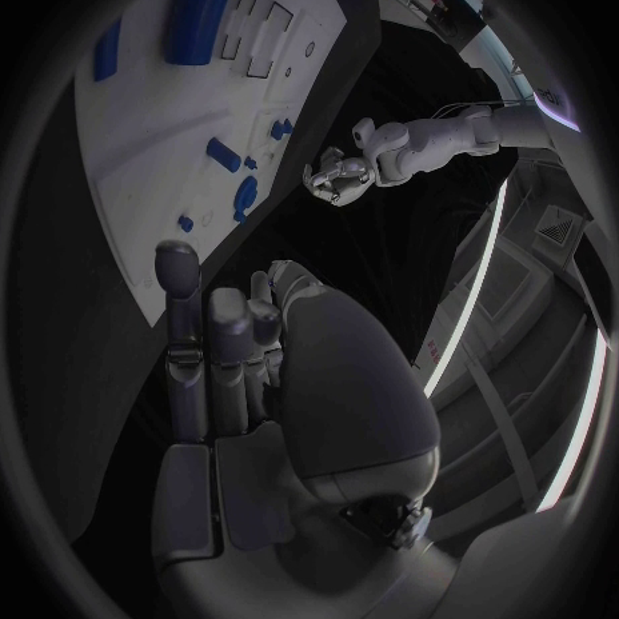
what depth is the spot at pixel <208, 211> at
8.7 inches

what depth is the spot at pixel <452, 410> at
76.0 inches

what depth is the spot at pixel <444, 358> at
62.9 inches

